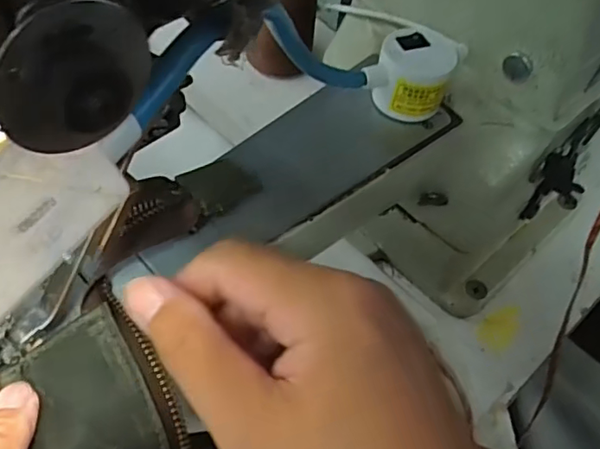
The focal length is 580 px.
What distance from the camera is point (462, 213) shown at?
1.139 feet

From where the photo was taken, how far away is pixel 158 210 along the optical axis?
234 mm

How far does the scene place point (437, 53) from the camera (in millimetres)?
278

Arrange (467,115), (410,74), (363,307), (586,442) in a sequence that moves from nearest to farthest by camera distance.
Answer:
1. (363,307)
2. (410,74)
3. (467,115)
4. (586,442)

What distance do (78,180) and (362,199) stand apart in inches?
6.92

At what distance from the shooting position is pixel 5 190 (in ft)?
0.340

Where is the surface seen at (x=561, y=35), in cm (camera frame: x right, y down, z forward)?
(12.0, -8.6, 26.6)

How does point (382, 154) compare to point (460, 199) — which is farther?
point (460, 199)

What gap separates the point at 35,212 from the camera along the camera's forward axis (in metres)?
0.108

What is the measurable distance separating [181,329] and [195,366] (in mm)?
13

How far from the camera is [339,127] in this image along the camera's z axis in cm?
28.9

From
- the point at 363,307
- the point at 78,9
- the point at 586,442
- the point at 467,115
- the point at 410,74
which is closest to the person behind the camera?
the point at 78,9

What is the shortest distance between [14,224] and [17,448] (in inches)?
4.05

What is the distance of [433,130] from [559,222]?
210mm

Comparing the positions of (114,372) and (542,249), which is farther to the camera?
(542,249)

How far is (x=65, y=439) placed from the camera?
0.604ft

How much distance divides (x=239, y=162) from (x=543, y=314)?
10.41 inches

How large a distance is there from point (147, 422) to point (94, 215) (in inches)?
4.03

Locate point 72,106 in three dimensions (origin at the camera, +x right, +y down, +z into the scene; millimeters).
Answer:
(-36, -18, 91)

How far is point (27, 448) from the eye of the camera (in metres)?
0.179

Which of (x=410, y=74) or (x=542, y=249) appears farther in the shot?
(x=542, y=249)

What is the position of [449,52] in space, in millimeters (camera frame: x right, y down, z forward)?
(71, -83, 278)

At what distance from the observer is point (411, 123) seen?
0.294 meters
